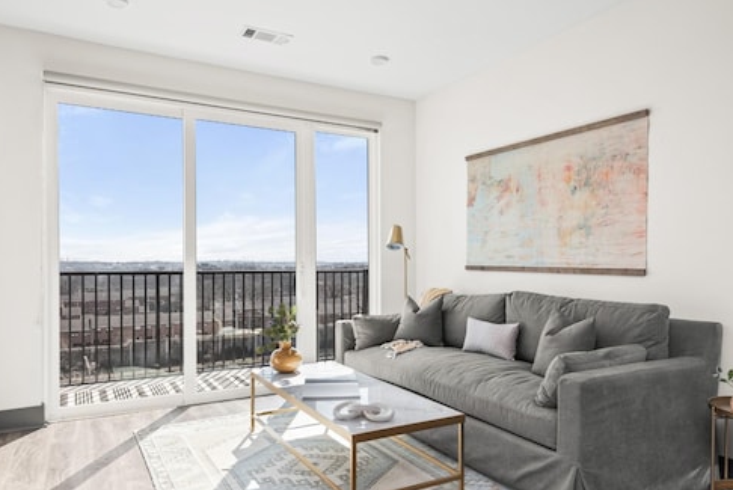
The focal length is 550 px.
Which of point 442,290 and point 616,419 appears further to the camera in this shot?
point 442,290

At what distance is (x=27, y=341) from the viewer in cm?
368

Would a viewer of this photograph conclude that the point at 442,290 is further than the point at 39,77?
Yes

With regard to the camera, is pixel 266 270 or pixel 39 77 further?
pixel 266 270

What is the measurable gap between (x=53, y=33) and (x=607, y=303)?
13.3 feet

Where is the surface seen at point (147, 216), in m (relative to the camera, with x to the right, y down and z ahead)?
(-1.69, -0.22, 4.21)

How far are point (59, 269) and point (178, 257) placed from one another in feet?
2.68

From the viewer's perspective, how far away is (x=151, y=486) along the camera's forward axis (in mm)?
2685

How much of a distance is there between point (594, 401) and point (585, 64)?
2338 millimetres

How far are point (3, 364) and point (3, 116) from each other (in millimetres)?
1642

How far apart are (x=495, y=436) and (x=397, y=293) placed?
263 centimetres

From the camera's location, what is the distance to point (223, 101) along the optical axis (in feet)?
14.3

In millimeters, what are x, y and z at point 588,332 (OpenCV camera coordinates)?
(1201, 474, 2926)

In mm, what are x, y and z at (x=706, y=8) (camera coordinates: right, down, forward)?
(1796, -1248, 2910)

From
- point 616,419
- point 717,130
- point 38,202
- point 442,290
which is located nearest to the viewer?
point 616,419

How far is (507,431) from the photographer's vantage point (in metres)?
2.63

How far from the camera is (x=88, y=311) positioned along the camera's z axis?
4458 mm

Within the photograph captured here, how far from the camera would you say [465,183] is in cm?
467

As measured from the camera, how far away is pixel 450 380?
10.1ft

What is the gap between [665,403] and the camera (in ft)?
8.06

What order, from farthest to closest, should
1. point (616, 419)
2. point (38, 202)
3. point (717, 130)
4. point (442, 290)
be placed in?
point (442, 290) > point (38, 202) > point (717, 130) > point (616, 419)

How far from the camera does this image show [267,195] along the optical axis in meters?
4.68

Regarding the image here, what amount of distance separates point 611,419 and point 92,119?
3.92m
